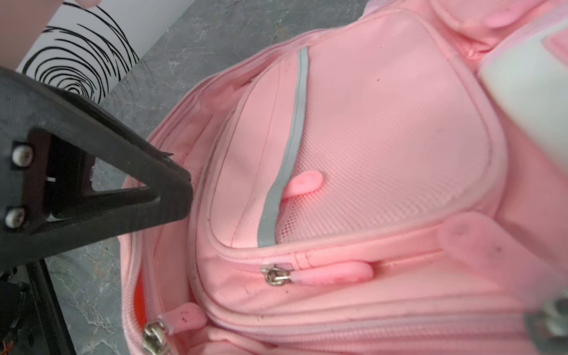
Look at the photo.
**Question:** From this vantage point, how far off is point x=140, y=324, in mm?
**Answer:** Roughly 121 mm.

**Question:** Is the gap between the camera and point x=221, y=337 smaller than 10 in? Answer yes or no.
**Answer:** Yes.

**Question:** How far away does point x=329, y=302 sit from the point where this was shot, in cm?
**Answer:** Roughly 11.2 cm.

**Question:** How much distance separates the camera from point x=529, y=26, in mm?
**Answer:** Roughly 161 mm.

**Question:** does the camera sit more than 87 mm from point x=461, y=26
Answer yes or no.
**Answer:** Yes.

